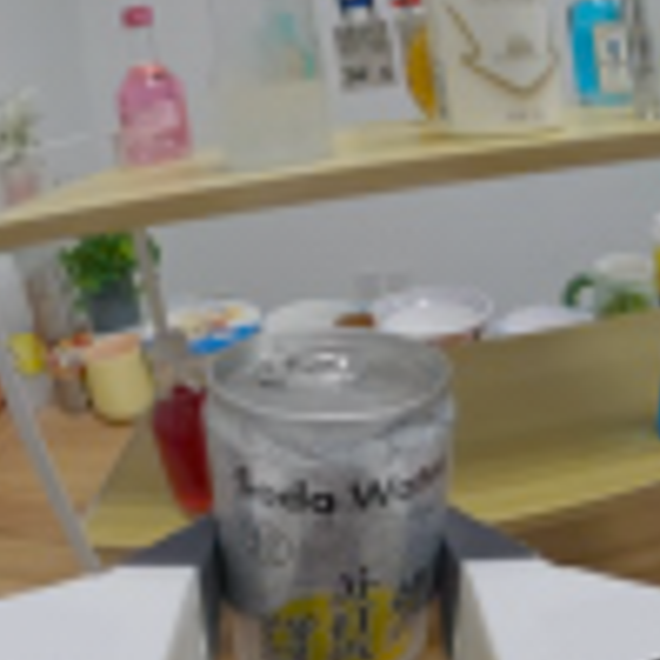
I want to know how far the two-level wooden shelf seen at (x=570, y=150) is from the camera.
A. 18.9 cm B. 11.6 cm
A
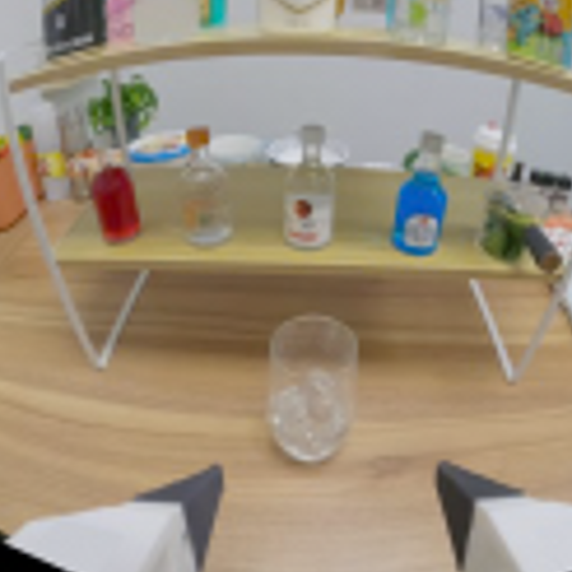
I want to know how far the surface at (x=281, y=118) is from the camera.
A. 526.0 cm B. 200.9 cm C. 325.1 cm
B
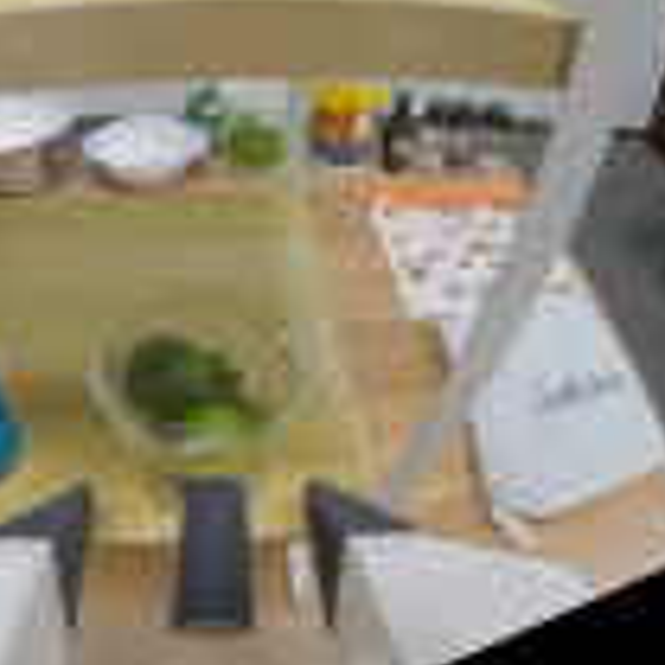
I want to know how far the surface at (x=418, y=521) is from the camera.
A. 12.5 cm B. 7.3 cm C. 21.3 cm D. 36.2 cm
D
